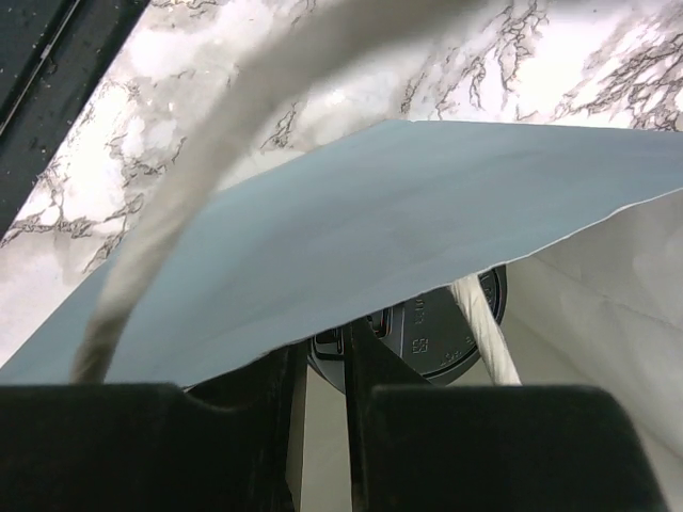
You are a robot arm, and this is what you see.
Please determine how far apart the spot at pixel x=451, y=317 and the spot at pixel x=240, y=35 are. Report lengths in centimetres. My estimate is 25.0 centimetres.
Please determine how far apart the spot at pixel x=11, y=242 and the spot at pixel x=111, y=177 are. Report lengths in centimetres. My estimate is 8.6 centimetres.
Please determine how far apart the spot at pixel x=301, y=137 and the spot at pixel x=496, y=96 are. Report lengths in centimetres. My estimate is 15.4 centimetres.
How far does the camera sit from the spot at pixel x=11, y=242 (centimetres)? 29.3 centimetres or so.
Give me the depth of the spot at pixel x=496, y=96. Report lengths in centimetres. Close to 32.0 centimetres.
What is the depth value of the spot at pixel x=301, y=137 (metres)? 0.305 metres.
